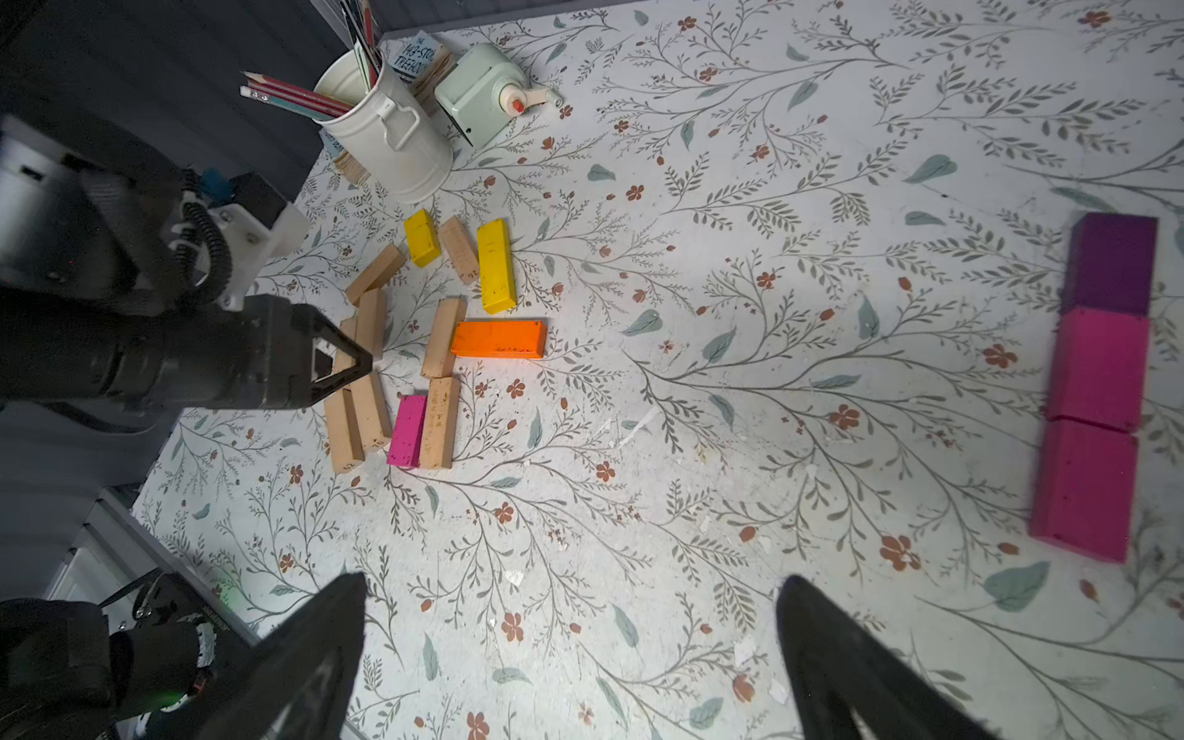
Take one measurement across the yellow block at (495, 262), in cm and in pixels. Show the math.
Real size ≈ 9.3 cm
Edge pixels: (490, 222), (501, 312)
Apparent size = sqrt((501 - 490)^2 + (312 - 222)^2) = 91 px
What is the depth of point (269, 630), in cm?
37.7
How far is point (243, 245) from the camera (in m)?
0.27
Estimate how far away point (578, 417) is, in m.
0.34
